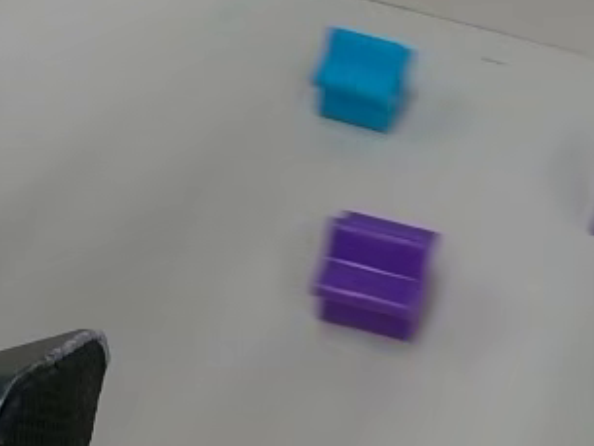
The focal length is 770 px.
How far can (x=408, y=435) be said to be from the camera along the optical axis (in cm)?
19.3

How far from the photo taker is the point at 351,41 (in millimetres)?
289

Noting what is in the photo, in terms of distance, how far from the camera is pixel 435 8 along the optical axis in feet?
1.172

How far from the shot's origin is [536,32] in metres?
0.337

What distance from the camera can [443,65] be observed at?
32.0 centimetres

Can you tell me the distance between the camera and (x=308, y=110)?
11.81 inches

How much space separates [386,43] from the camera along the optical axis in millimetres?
286

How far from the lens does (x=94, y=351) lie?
0.319 ft

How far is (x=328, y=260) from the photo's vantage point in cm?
22.0
